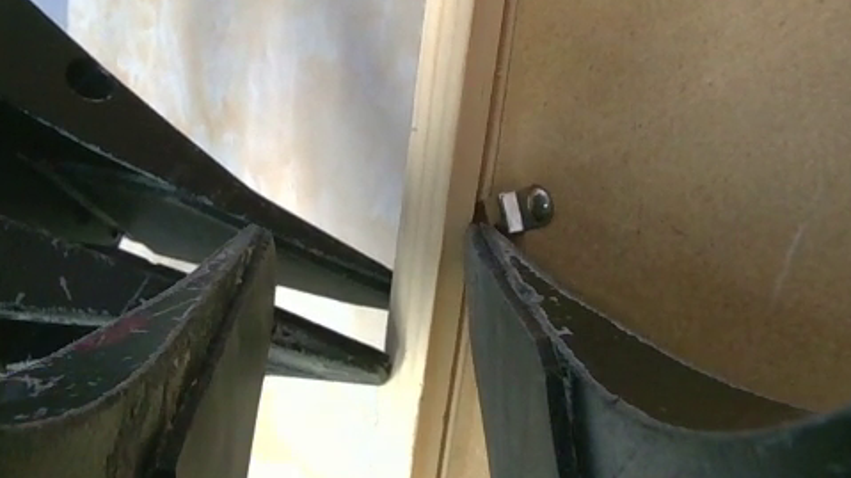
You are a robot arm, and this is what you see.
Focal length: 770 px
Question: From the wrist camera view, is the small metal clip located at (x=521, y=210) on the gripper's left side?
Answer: no

